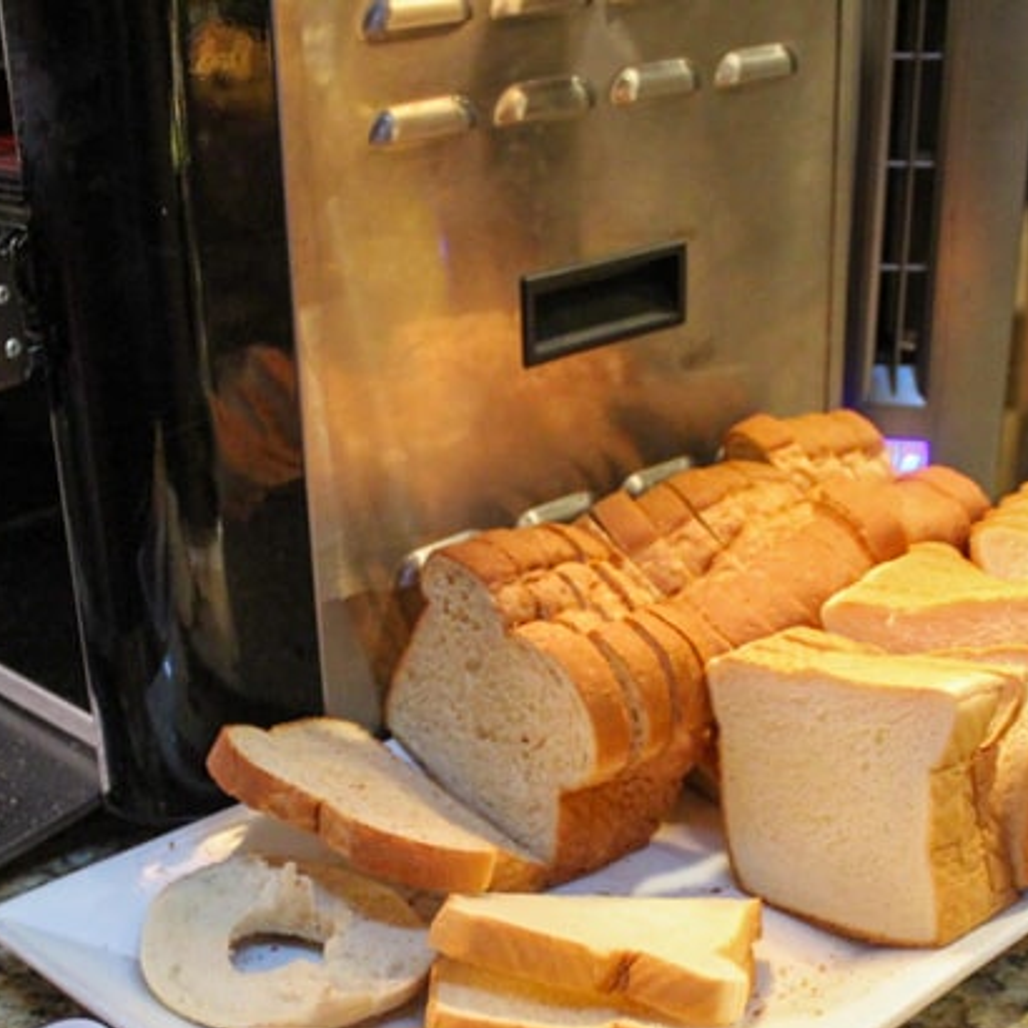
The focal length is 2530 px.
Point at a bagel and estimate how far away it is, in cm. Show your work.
Position in the image: (287, 911)
Endpoints: (141, 941), (432, 951)
Apparent size = sqrt((432 - 141)^2 + (951 - 941)^2) = 291 px
True size ≈ 10.5 cm
Distance from the camera = focal length * true size / apparent size = 2530 * 10.5 / 291 = 91.3 cm
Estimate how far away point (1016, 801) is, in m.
0.920
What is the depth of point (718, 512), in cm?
107.1
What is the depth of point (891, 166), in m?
1.134
